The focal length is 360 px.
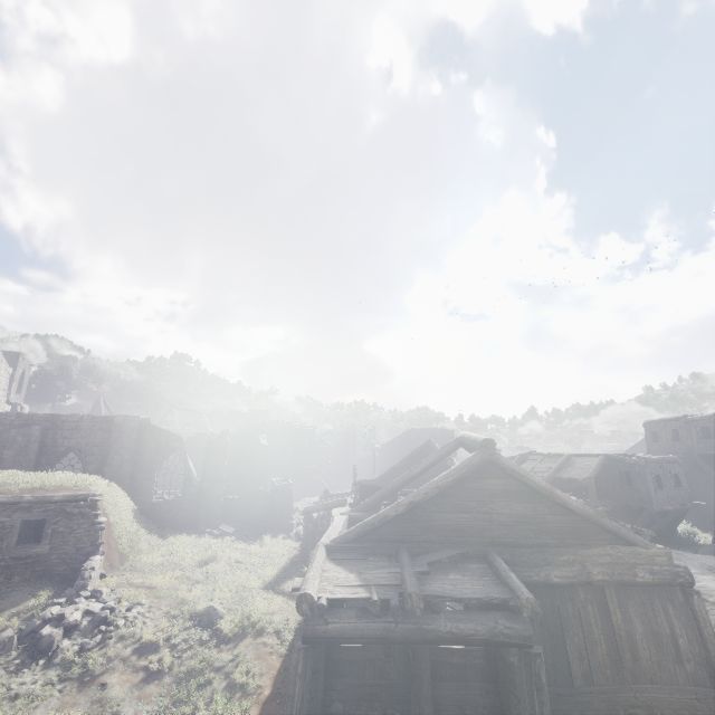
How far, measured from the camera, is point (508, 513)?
9.62 m

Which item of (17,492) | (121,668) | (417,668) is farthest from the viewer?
(17,492)

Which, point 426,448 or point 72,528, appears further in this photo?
point 426,448

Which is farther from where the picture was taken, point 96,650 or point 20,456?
point 20,456

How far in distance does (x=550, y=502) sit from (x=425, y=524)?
3.41 m

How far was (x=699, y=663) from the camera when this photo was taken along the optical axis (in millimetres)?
8391

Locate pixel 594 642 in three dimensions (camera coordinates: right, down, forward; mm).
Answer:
(5712, 6868, 8602)

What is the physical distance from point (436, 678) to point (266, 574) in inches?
395

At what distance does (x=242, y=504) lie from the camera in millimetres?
24016

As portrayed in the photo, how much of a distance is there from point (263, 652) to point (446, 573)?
20.1 feet

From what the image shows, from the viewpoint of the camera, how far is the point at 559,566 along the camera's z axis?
361 inches

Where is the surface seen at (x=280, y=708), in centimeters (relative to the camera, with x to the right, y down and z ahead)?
(-182, 837, 852)

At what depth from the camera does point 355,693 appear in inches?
336

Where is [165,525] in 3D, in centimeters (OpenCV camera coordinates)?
(-1170, 1027, 2183)

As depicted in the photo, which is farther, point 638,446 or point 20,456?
point 638,446

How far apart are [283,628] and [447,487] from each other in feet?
24.6

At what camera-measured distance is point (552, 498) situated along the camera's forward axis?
9531 millimetres

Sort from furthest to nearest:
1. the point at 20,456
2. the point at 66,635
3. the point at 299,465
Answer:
the point at 299,465 → the point at 20,456 → the point at 66,635

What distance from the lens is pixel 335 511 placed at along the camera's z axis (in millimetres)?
34562

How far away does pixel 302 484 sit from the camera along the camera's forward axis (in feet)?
156

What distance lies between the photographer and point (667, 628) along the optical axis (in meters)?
8.59

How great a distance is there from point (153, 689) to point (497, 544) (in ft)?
31.0

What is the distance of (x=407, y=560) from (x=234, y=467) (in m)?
37.6
